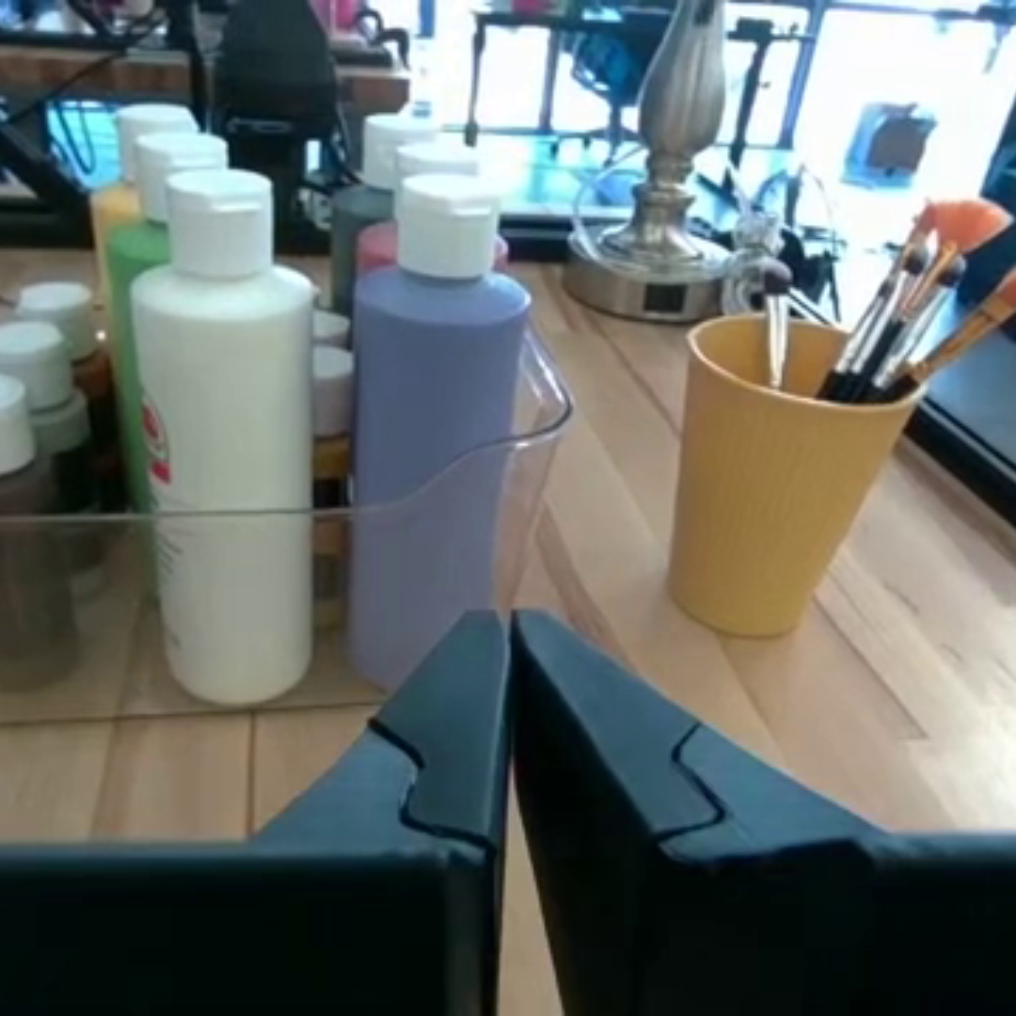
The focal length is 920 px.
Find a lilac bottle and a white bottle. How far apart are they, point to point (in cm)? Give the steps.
Lilac bottle: pixel (438, 309), depth ~ 24.3 cm
White bottle: pixel (221, 306), depth ~ 22.9 cm
Offset in the image plane ~ 5.5 cm
Depth offset = 24.3 - 22.9 = 1.4 cm
Total distance = sqrt(offset in the image plane**2 + depth offset**2) = sqrt(5.5**2 + 1.4**2) = 5.7 cm
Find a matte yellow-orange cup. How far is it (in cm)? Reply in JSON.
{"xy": [785, 452], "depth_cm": 30.2}
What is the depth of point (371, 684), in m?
0.307
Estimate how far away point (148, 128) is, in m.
0.287
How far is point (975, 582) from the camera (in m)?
0.398
